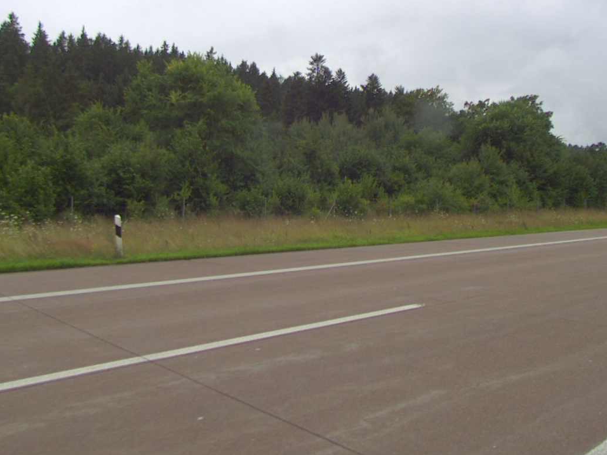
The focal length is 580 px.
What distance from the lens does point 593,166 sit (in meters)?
68.5

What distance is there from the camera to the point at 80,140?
32.0 meters

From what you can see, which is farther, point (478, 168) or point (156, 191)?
point (478, 168)

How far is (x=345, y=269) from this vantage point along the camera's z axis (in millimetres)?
11767

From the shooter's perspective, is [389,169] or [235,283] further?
[389,169]

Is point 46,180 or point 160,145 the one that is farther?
point 160,145

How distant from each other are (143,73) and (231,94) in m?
7.90

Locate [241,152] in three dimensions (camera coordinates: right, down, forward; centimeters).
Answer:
(-367, -425, 3427)

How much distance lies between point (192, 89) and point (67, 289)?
28.8 metres

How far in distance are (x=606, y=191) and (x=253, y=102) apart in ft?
150

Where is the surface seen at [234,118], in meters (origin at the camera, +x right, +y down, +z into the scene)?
(-4.21, -6.41, 35.23)

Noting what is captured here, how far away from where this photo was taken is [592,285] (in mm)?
10276

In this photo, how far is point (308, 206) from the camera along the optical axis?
126ft

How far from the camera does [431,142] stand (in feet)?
210

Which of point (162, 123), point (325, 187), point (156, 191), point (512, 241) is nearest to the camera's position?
point (512, 241)

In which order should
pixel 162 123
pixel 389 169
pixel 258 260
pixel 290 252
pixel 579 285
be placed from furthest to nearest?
pixel 389 169
pixel 162 123
pixel 290 252
pixel 258 260
pixel 579 285

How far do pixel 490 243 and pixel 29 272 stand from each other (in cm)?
1376

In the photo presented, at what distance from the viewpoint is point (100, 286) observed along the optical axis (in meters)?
9.17

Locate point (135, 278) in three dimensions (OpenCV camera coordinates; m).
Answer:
(-2.93, 0.86, 10.03)

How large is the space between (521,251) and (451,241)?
350cm

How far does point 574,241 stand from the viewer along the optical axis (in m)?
20.6

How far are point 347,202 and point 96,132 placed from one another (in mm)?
16865

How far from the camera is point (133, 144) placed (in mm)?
31531
